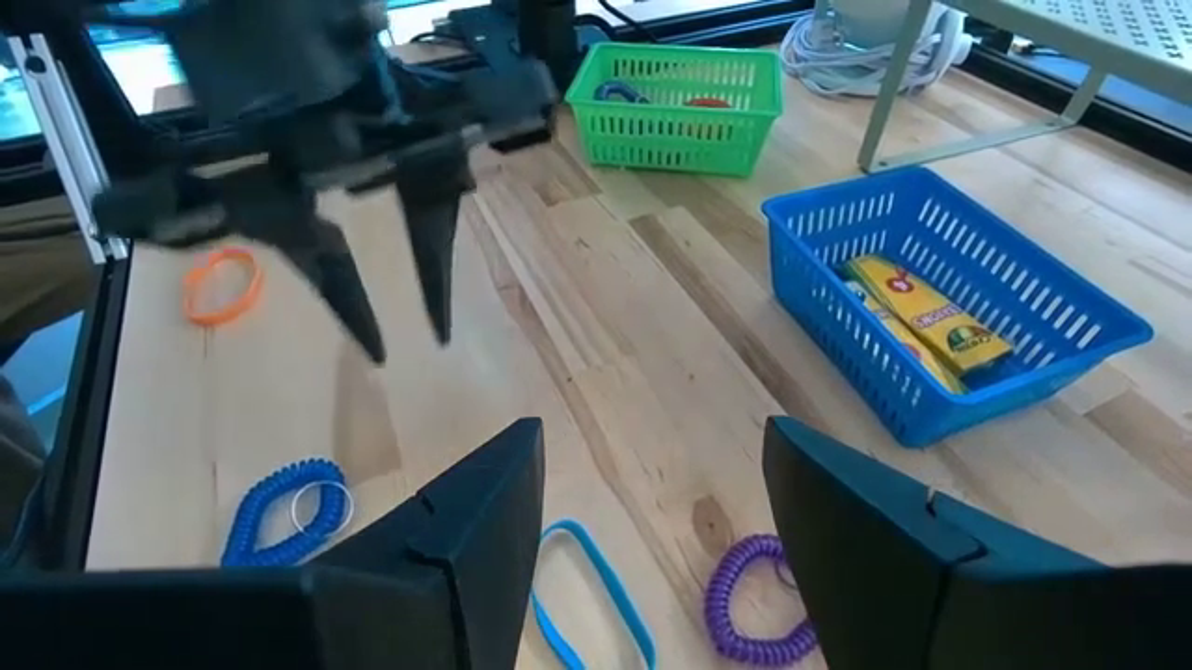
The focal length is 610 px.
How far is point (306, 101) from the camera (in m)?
0.192
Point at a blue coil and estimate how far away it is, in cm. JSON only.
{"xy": [311, 471], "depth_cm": 27.6}
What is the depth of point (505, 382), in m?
0.321
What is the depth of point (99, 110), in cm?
43.8
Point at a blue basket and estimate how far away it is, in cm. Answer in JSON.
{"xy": [896, 214], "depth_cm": 36.6}
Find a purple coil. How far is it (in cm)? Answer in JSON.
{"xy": [738, 559], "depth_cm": 24.2}
